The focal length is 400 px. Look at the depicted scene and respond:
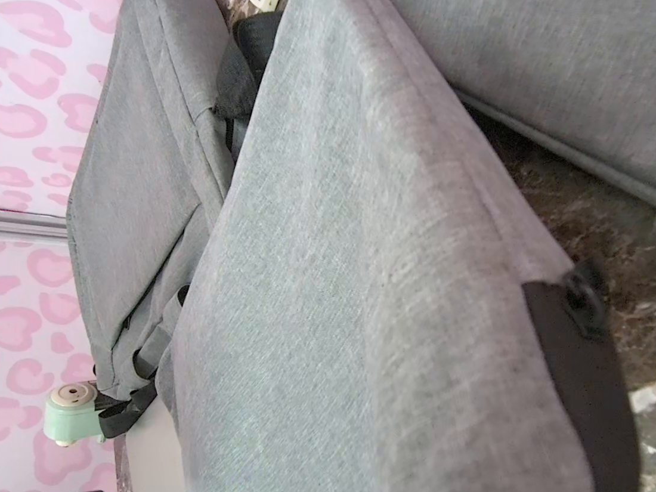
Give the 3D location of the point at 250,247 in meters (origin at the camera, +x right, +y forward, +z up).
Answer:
(-0.041, 0.241, -0.002)

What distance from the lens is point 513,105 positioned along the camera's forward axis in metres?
0.16

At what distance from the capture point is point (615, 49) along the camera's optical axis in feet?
0.43

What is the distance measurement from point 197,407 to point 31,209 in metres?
0.71

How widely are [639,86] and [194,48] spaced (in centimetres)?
37.9

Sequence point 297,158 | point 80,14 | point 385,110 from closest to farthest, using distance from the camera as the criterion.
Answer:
point 385,110 < point 297,158 < point 80,14

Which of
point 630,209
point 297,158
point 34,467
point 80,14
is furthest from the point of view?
point 34,467

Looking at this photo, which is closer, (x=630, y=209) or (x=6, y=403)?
(x=630, y=209)

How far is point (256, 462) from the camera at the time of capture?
0.743ft

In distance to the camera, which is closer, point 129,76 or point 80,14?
point 129,76

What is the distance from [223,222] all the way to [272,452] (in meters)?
0.14

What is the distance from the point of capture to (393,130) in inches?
4.72

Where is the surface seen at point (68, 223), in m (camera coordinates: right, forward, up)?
(-0.389, 0.722, 0.026)

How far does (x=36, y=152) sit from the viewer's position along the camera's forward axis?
736 millimetres

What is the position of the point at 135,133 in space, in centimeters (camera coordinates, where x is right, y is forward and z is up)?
(-20.0, 50.0, 10.9)

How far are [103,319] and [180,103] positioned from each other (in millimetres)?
333

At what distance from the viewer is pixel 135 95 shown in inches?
19.28

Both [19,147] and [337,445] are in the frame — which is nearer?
[337,445]

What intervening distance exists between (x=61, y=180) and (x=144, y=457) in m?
0.48

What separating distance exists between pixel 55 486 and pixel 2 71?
575 mm

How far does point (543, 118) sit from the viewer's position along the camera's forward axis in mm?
153

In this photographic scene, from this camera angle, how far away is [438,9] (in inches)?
7.79

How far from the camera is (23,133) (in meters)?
0.70
